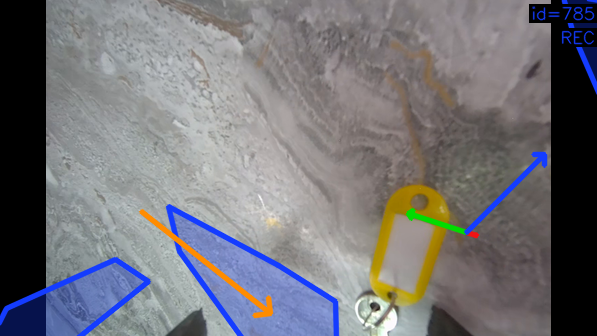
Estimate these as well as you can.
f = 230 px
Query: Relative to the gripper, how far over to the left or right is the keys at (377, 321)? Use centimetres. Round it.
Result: right by 3
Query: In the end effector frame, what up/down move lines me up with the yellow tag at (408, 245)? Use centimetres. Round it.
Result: up by 3
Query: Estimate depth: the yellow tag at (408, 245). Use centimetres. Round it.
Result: 9
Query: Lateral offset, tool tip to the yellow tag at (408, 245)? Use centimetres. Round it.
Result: right by 4
